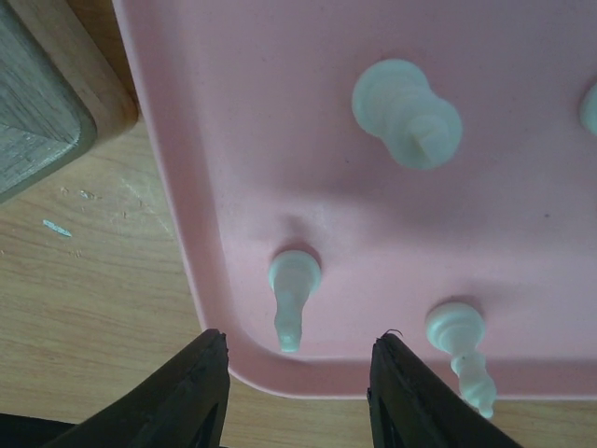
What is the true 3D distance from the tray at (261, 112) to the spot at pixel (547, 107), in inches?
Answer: 3.0 in.
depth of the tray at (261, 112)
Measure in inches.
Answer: 4.0 in.
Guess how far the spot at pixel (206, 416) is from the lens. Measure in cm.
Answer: 7.9 cm.
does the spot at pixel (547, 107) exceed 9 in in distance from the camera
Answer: No.
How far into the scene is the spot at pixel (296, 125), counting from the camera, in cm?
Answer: 10.3 cm.
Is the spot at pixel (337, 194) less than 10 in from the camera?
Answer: Yes.
